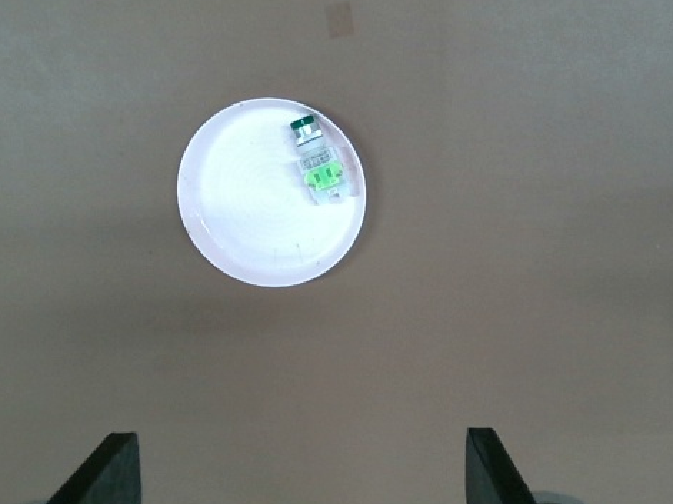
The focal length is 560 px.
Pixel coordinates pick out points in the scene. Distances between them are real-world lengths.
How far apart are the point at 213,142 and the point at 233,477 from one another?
374mm

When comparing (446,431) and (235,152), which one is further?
(446,431)

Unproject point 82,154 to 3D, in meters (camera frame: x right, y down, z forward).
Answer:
(-0.257, -0.099, 0.557)

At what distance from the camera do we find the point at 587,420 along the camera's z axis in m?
0.584

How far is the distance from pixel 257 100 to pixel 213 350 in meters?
0.266

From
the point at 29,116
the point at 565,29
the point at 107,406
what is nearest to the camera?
the point at 565,29

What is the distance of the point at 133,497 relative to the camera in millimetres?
149

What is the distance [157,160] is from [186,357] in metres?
0.212

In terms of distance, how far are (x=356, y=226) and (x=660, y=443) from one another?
0.398 m

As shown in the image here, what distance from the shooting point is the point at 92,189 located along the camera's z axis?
0.564 metres

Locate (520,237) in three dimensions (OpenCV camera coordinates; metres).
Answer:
(0.182, -0.014, 0.544)

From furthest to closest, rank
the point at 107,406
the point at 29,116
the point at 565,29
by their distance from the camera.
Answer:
the point at 107,406 > the point at 29,116 > the point at 565,29

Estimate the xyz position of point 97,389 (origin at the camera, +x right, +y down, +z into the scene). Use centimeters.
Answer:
(-26.4, 15.1, 61.8)

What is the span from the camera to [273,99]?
51.5 centimetres

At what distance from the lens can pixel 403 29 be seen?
0.507m

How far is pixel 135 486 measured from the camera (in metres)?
0.147

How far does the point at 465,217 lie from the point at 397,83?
0.145m

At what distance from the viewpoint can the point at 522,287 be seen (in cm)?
55.6

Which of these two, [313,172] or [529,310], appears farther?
[529,310]

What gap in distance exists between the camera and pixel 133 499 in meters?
0.149

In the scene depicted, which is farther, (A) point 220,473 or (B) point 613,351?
(A) point 220,473

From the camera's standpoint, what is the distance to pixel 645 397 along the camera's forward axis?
0.574m

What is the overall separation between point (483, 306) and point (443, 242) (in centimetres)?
7.9
